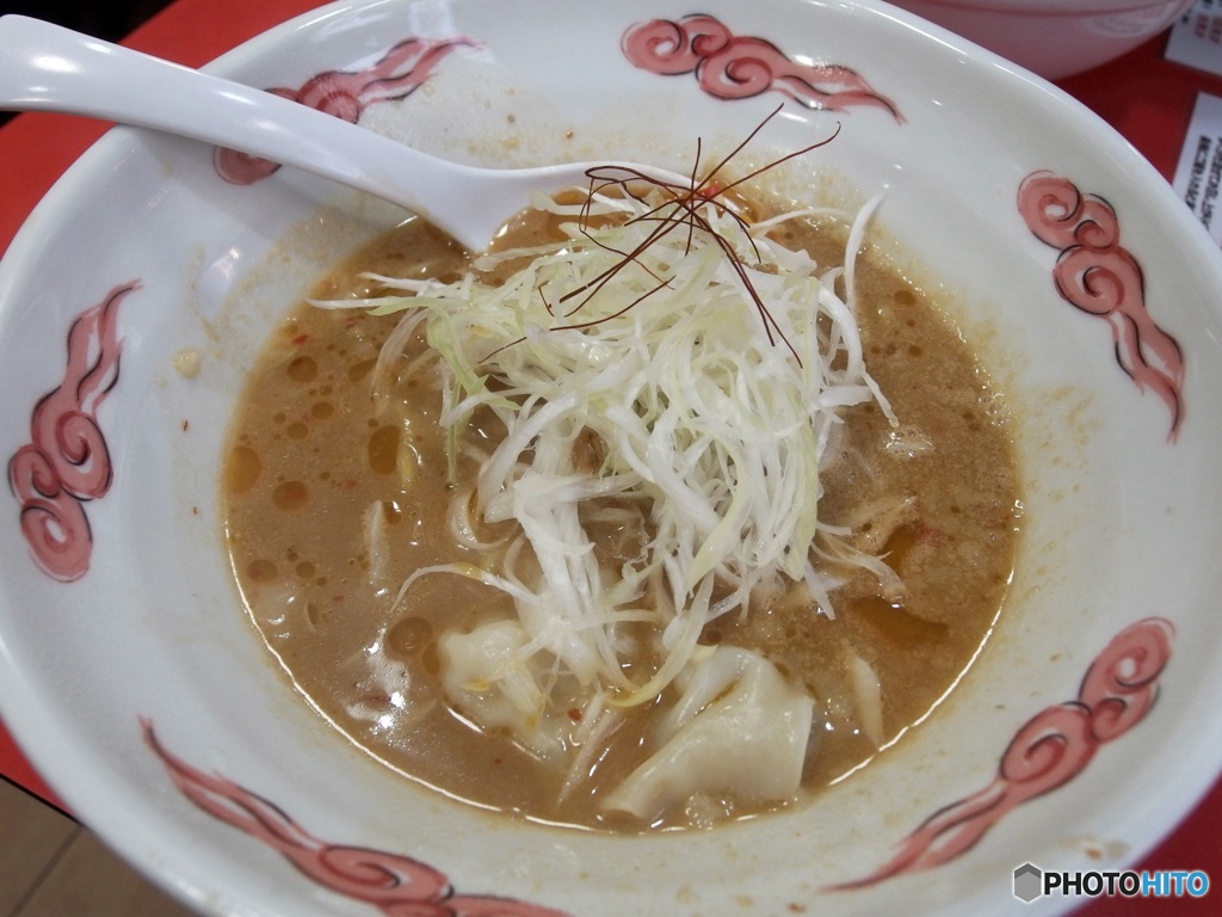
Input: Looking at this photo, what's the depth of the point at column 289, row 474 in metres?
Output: about 0.244 metres
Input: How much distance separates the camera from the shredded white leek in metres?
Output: about 0.230 metres
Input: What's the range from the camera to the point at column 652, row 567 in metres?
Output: about 0.225 metres
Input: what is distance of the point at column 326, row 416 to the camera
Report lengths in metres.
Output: about 0.252 metres
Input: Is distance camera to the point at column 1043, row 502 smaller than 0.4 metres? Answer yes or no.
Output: yes
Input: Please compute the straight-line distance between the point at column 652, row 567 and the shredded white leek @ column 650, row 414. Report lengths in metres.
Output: about 0.027 metres
